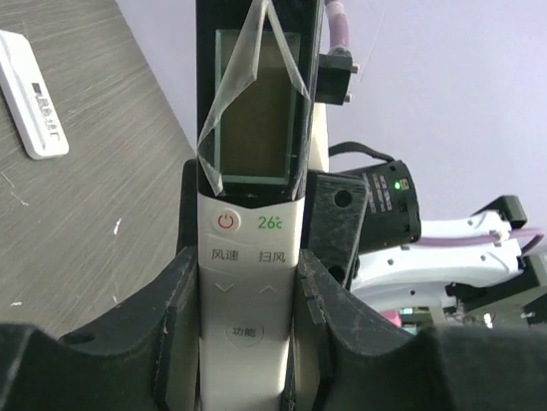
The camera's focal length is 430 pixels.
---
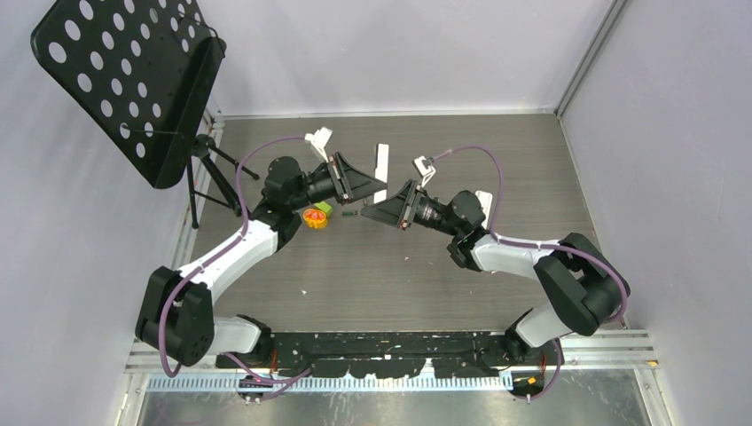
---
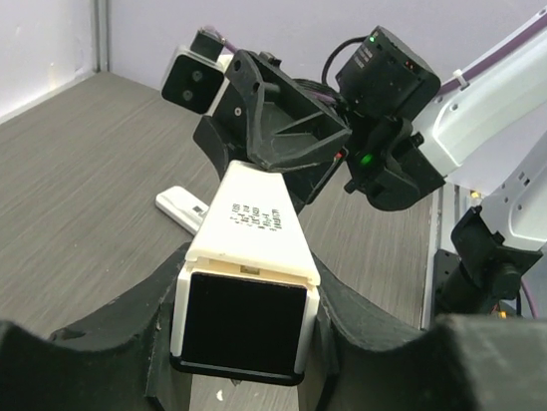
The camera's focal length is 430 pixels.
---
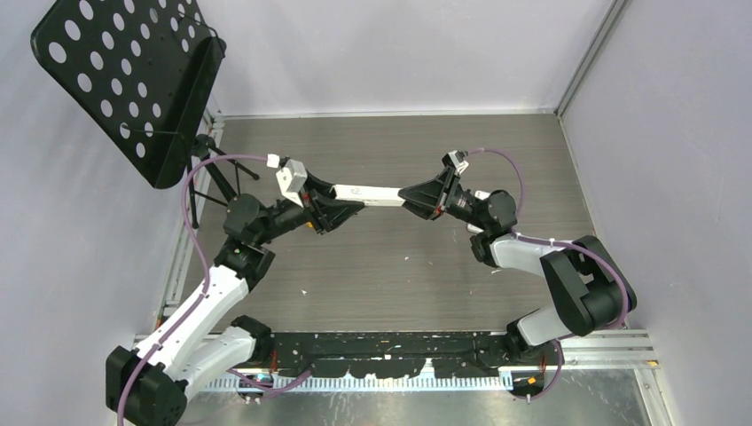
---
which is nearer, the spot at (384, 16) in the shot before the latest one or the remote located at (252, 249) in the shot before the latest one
remote located at (252, 249) in the shot before the latest one

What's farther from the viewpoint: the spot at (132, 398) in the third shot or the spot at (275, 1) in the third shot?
spot at (275, 1) in the third shot

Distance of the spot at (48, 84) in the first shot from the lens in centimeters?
47.2

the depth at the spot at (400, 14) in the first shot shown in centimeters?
65.5

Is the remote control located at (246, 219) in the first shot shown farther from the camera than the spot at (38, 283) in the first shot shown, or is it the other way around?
spot at (38, 283) in the first shot shown

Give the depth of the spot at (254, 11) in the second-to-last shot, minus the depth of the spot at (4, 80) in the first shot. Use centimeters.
35.1

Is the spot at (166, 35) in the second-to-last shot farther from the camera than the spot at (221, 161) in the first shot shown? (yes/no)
yes

